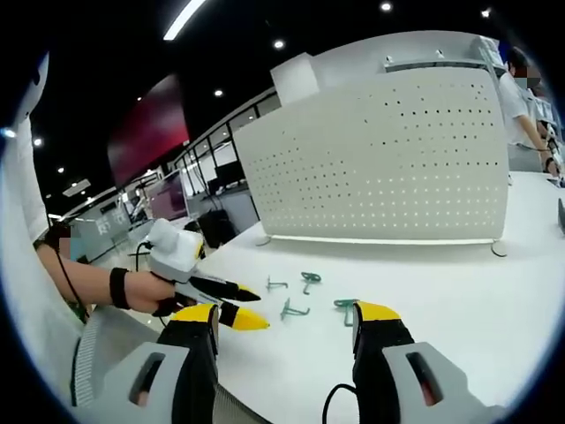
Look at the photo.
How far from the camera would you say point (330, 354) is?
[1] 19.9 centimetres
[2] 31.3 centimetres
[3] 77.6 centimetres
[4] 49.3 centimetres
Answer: [1] 19.9 centimetres
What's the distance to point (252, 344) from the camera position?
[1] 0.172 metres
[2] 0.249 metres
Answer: [2] 0.249 metres
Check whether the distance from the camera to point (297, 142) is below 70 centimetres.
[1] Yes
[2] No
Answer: [1] Yes
